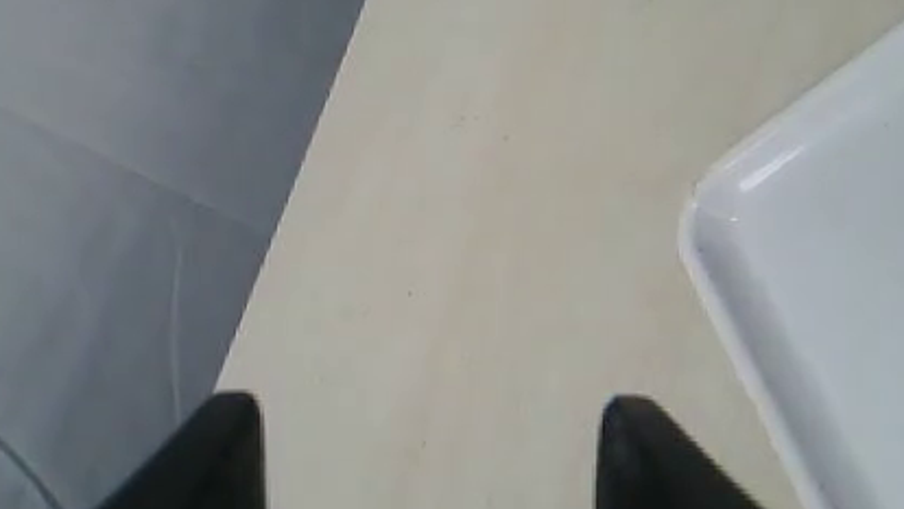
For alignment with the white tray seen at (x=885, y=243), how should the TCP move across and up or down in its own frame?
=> Right 15.0cm and down 7.1cm.
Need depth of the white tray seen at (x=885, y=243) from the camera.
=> Approx. 35.5cm.
